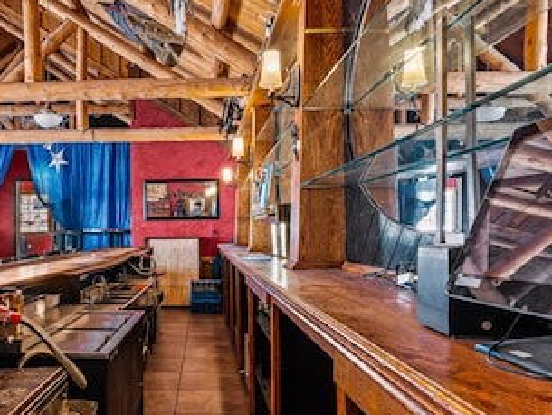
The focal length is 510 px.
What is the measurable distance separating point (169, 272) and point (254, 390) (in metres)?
5.60

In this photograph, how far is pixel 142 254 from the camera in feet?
21.7

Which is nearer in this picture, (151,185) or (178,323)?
(178,323)

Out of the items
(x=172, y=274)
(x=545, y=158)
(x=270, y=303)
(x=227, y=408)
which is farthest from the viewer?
(x=172, y=274)

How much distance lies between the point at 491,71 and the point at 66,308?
2432 millimetres

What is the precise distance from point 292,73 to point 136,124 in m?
7.14

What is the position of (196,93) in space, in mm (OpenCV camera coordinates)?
(-1005, -1365, 6276)

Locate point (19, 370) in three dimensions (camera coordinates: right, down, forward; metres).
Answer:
(-0.82, 0.52, 1.48)

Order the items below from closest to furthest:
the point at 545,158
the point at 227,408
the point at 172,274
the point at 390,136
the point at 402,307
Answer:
the point at 545,158 < the point at 402,307 < the point at 390,136 < the point at 227,408 < the point at 172,274

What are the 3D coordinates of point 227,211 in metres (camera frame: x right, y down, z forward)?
(-0.96, 0.09, 9.51)

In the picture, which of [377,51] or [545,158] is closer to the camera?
[545,158]

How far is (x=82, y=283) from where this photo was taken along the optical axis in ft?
12.6

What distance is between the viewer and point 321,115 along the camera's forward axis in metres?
2.75

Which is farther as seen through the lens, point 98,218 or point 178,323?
point 98,218

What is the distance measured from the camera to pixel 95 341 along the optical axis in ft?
6.78

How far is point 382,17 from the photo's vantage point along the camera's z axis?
2133 millimetres

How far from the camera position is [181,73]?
29.3 ft

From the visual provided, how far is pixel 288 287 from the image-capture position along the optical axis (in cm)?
183

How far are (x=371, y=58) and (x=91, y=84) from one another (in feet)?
15.5

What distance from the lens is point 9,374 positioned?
1432 mm

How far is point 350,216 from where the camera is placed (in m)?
2.81

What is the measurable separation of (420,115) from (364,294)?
1.41m

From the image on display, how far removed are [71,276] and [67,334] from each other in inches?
26.5
